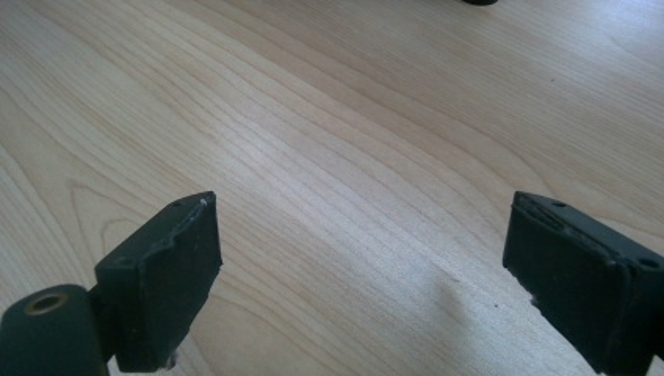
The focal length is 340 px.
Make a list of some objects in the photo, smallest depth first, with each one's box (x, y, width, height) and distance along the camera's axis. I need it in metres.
black object: [0, 191, 222, 185]; 0.072 m
black object: [503, 193, 161, 181]; 0.073 m

